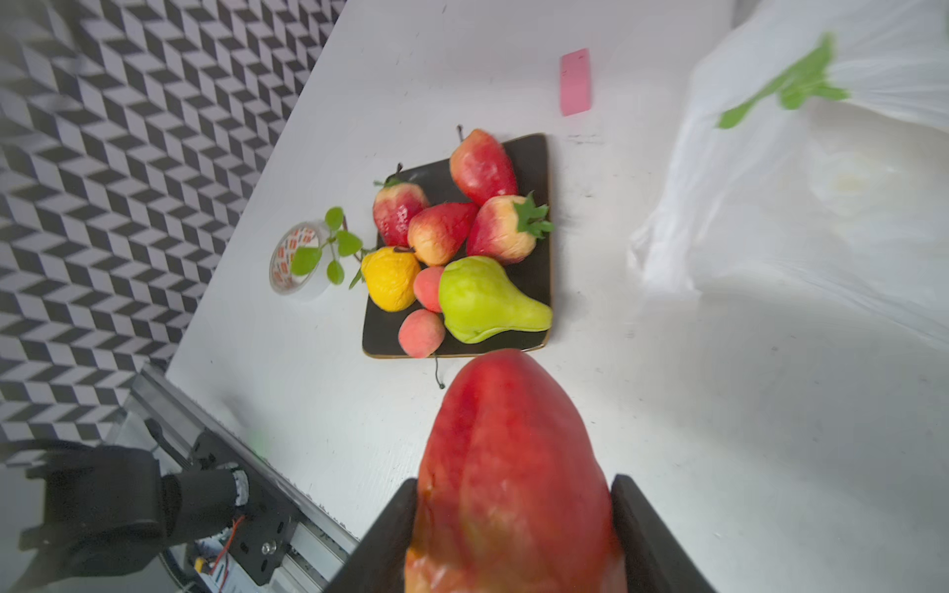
Operator: If the glossy red fruit at column 515, row 509 is ranked as less distant from the camera than the lemon, is that ranking correct or wrong?
Robot: correct
Operator: Which side of the photo, top or bottom, should a crop start from so that the lemon disappears before the glossy red fruit at column 515, row 509?
Robot: top
Operator: With +z pointing forward from the camera, does the glossy red fruit at column 515, row 509 have the lesser z coordinate compared with the green pear?
Robot: yes
